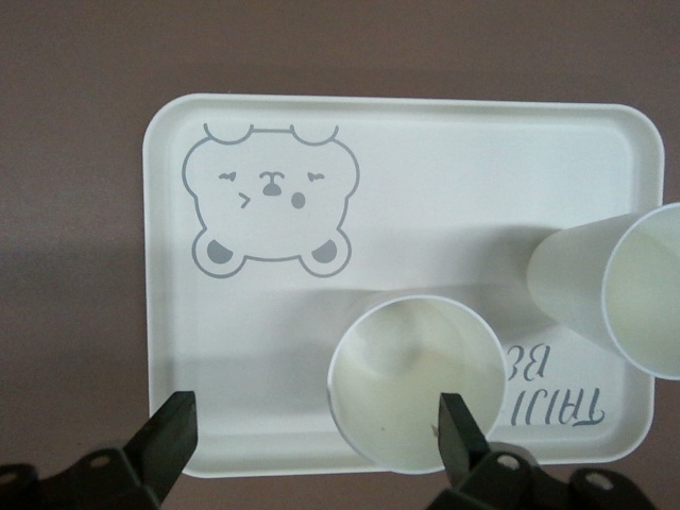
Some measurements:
> I need to line up with the cup near (417, 347). How far sideways (m)? Leave out the unit. Positive means right.
+0.056
> I need to line up with the tray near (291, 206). How far sideways (m)? Leave out the unit. Use signs: + is right.
-0.021
> how far do the fingers have to go forward to get to the tray
Answer in m. Leave out the unit.
0.089
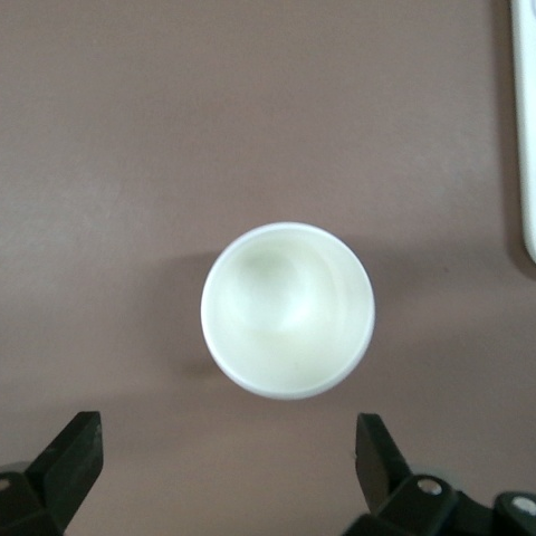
> I need to line up with the cup. How far sideways (m)? Leave out the unit. Count right as positive.
+0.031
> how far do the fingers have to go forward to get to the cup
Answer in m. Leave out the unit.
0.111
